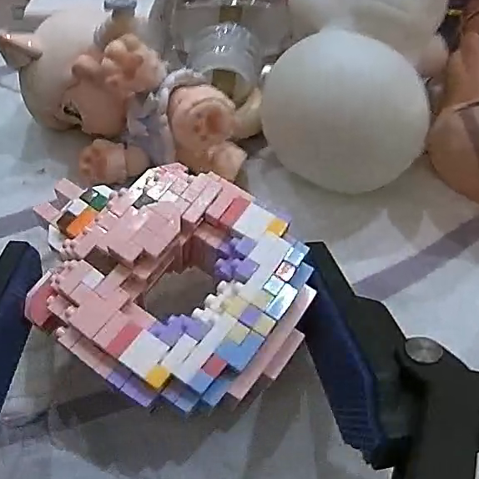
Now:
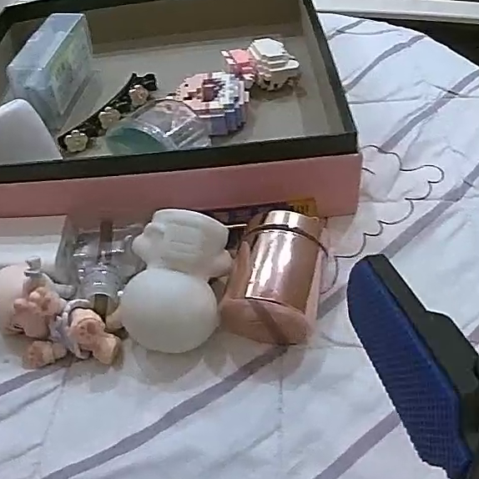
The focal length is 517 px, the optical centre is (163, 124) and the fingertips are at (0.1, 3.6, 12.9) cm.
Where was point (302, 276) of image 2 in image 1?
out of view
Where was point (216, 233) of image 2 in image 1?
out of view
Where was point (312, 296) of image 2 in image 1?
out of view
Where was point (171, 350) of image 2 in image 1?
[338, 186]
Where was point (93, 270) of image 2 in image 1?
[215, 32]
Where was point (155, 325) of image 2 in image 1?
[325, 130]
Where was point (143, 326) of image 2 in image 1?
[302, 130]
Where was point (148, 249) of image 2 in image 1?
[324, 3]
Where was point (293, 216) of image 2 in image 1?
out of view
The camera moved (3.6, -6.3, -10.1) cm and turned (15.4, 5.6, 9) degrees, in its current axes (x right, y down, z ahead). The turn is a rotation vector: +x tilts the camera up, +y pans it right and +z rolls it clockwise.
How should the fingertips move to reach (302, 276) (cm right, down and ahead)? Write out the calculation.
Same point in image 1: out of view, so can't triangulate
Depth by eye ≈ 21.7 cm
Right of the camera ≈ 6.2 cm
Down from the camera ≈ 6.7 cm
From the fingertips = (right, down, depth) - fingertips = (6.2, 6.7, 21.7) - (0.1, 3.6, 12.9) = (6.1, 3.1, 8.8) cm
Between the fingers? no
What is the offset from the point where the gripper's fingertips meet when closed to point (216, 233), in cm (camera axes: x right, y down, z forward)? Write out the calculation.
Same point in image 1: out of view, so can't triangulate
Depth by eye ≈ 24.1 cm
Right of the camera = (x - centre x) × depth / focal length = (216 - 163) × 24.1 / 517 = 2.5 cm
Down from the camera = (y - centre y) × depth / focal length = (233 - 124) × 24.1 / 517 = 5.1 cm
From the fingertips = (right, down, depth) - fingertips = (2.5, 5.1, 24.1) - (0.1, 3.6, 12.9) = (2.4, 1.5, 11.2) cm
Between the fingers? no
